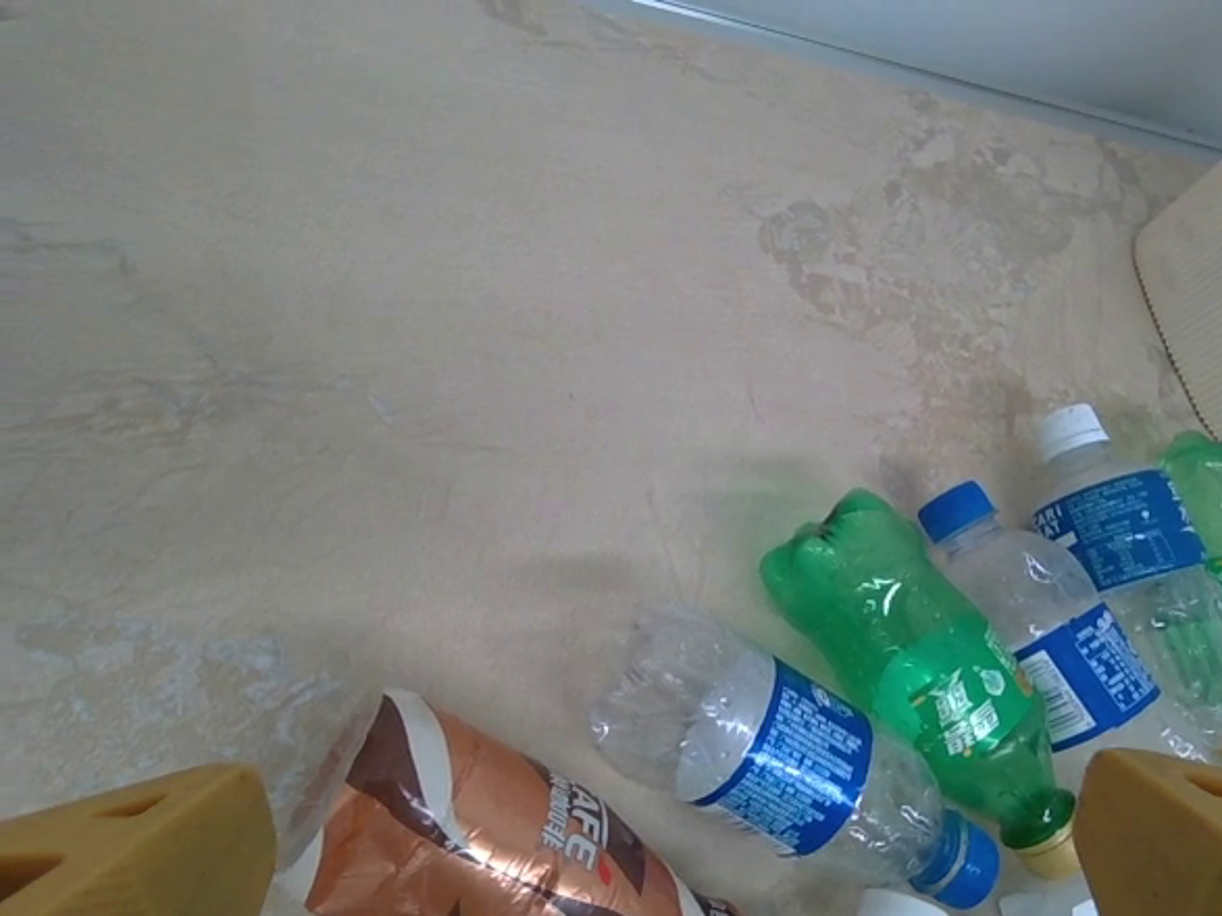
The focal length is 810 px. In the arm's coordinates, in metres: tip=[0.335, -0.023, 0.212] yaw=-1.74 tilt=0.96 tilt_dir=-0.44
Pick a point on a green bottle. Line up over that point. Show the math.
Green bottle: pixel (912, 654)
Spot straight below the gripper: (475, 845)
Offset right in the picture ≈ 0.151 m
Offset up in the picture ≈ 0.067 m
Picture right, in the arm's axes = (cos(yaw), sin(yaw)) = (cos(-1.74), sin(-1.74)) = (-0.168, -0.986)
Picture up, in the arm's axes = (-sin(yaw), cos(yaw)) = (0.986, -0.168)
Move = offset right × picture right + offset up × picture up = 0.151 × (-0.168, -0.986) + 0.067 × (0.986, -0.168) = (0.041, -0.160) m
New position = tip + move = (0.335, -0.023) + (0.041, -0.160) = (0.376, -0.183) m
Distance to move = √(0.041² + (-0.160)²) = 0.165 m
Lined up before moving (within 0.02 m)? 0.165 ≥ 0.02, so no
